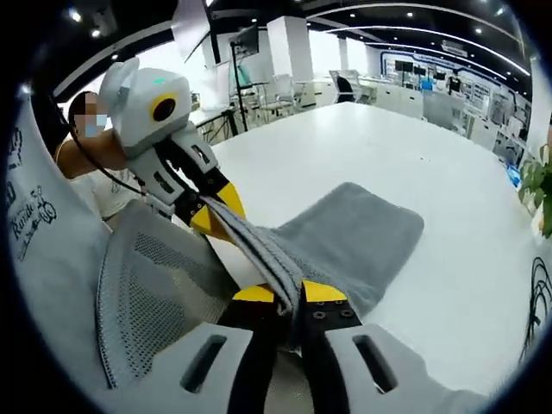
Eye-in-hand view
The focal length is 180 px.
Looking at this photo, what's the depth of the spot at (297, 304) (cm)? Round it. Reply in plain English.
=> From the viewpoint of this photo, the spot at (297, 304) is 9 cm away.
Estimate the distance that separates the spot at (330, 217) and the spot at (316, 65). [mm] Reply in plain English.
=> distance from the spot at (330, 217) to the spot at (316, 65) is roughly 5609 mm
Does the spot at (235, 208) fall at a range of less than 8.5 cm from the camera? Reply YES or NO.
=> NO.
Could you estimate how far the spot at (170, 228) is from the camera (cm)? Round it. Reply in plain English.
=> From the lens, the spot at (170, 228) is about 25 cm away.
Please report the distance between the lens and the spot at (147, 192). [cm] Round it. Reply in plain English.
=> The spot at (147, 192) lies at roughly 13 cm from the camera.
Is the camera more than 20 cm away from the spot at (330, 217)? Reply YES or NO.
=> YES.
